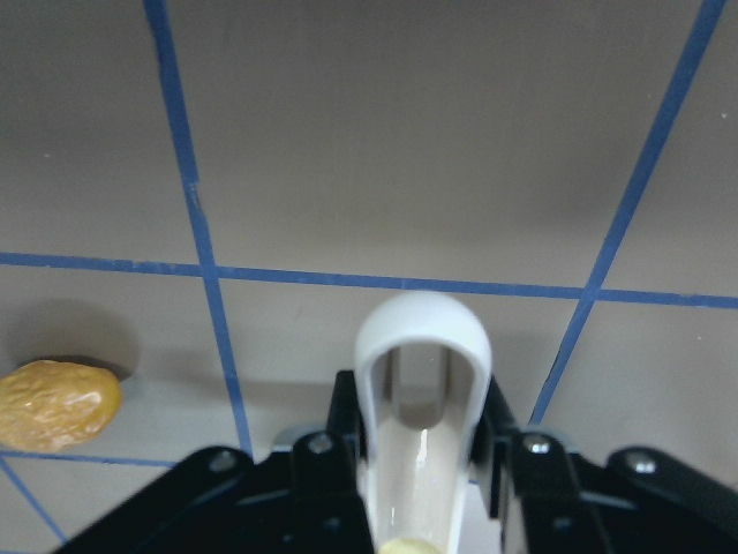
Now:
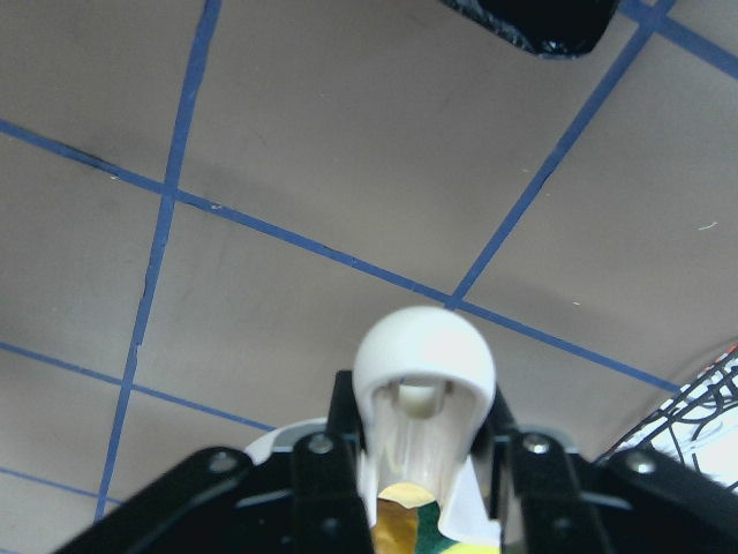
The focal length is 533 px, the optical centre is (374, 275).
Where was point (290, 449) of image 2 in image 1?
on the gripper
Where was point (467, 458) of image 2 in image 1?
moved
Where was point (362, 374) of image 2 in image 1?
moved
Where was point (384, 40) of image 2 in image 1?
out of view
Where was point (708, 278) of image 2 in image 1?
out of view
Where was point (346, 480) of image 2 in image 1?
on the gripper
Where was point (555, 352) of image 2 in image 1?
out of view
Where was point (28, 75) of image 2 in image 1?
out of view
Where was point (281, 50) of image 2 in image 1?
out of view
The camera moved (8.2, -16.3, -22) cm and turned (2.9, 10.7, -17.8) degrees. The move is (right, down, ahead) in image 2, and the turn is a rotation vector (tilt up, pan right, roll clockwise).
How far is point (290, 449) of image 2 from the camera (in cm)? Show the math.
Match in image 1: it moves with the camera, so can't triangulate
Depth ≈ 11.1 cm
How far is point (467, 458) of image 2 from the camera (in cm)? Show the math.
Match in image 1: it moved, so can't triangulate
Depth ≈ 14.4 cm
